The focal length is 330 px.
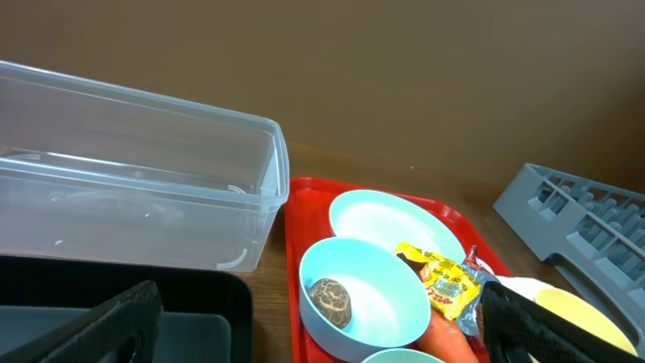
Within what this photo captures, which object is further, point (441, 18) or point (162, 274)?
point (441, 18)

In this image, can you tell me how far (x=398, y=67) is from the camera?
57.6 centimetres

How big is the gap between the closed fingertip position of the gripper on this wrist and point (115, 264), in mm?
205

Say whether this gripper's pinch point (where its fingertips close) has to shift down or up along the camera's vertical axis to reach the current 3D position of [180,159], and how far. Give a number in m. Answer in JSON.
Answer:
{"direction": "up", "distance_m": 0.062}

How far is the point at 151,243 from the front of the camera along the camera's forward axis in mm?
274

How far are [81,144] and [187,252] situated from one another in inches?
8.51

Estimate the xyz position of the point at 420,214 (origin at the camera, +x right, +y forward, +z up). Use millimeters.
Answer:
(144, 480, -47)

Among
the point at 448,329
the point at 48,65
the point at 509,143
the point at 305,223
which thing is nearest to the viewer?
the point at 448,329

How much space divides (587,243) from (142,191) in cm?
55.4

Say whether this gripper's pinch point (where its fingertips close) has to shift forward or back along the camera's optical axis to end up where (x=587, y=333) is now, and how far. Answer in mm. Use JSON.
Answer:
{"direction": "back", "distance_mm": 30}

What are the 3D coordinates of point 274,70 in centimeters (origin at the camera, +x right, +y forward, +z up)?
(-8.2, 55.2, 19.0)

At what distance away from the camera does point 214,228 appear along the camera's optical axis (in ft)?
0.90

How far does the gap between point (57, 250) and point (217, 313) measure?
140mm

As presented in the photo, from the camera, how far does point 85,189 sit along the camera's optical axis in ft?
0.76

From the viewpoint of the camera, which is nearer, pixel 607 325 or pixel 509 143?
pixel 607 325

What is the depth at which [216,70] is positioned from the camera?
540mm

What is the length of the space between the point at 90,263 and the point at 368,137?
1.653 feet

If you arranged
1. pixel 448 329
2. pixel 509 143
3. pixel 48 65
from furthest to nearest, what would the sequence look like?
pixel 509 143 > pixel 48 65 > pixel 448 329

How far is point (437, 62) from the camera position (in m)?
0.58

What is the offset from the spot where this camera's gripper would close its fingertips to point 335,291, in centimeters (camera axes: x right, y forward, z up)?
(1.2, 19.6, -6.4)

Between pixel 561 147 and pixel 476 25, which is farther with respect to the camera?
pixel 561 147

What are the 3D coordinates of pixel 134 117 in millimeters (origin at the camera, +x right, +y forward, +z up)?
(-217, 374, 75)

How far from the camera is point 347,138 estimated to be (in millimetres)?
636

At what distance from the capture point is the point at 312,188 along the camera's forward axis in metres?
0.48

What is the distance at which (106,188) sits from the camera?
0.23 meters

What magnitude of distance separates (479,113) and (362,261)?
0.46 metres

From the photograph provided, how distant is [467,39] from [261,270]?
0.52 m
